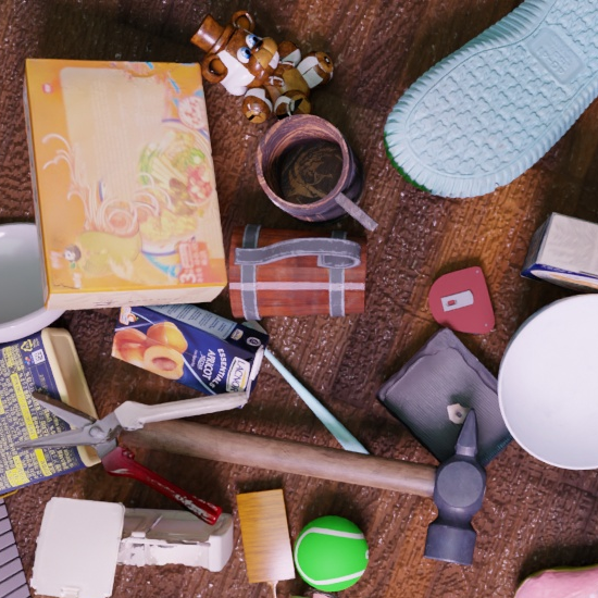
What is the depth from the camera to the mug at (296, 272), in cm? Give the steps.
Opposite edges: (228, 272), (365, 272)
Real size parallel to the image plane ≈ 11.5 cm
Size in the image = 365 − 228 = 137 px
Focal length ≈ 1000 px
Depth = focal length × real size ÷ size in the image = 1000 × 11.5 ÷ 137 = 83.9 cm
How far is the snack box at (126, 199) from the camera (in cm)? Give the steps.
Opposite edges: (124, 62), (124, 306)
Real size parallel to the image plane ≈ 20.5 cm
Size in the image = 306 − 62 = 244 px
Depth = focal length × real size ÷ size in the image = 1000 × 20.5 ÷ 244 = 84.0 cm
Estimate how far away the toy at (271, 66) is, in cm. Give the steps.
Opposite edges: (190, 40), (310, 102)
Real size parallel to the image plane ≈ 11.5 cm
Size in the image = √((310 − 190)² + (102 − 40)²) = 135 px
Depth = focal length × real size ÷ size in the image = 1000 × 11.5 ÷ 135 = 85.2 cm
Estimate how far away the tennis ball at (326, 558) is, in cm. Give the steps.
Opposite edges: (331, 515), (331, 592)
Real size parallel to the image plane ≈ 6.8 cm
Size in the image = 592 − 515 = 77 px
Depth = focal length × real size ÷ size in the image = 1000 × 6.8 ÷ 77 = 88.3 cm
